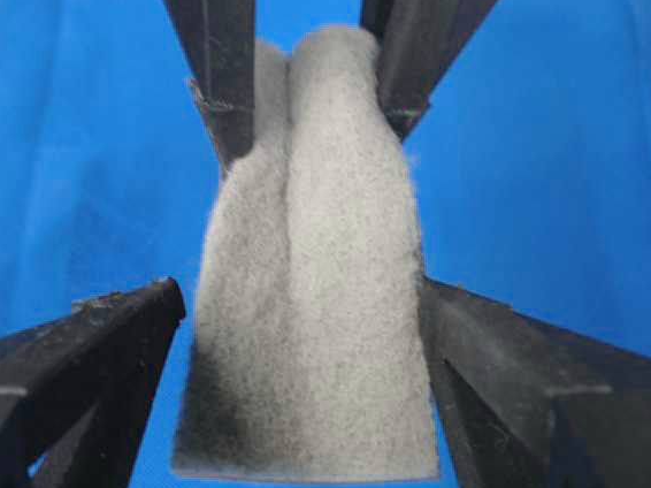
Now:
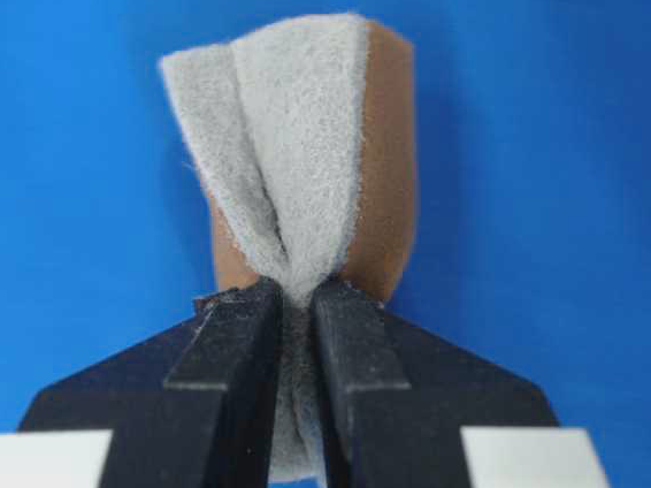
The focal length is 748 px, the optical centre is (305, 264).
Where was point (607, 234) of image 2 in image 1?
out of view
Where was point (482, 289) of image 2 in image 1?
out of view
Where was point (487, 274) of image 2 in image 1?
out of view
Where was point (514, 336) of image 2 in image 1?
out of view
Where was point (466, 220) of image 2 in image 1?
out of view
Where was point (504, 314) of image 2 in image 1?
out of view
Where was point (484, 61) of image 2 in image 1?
out of view
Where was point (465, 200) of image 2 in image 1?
out of view
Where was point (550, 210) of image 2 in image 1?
out of view
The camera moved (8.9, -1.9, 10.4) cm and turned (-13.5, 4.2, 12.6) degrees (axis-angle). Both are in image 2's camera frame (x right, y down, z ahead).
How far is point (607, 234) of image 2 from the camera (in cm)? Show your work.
In image 1: out of view, so can't triangulate
Depth by eye ≈ 20.6 cm
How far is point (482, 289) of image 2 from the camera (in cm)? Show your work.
In image 1: out of view, so can't triangulate
Depth by eye ≈ 20.0 cm
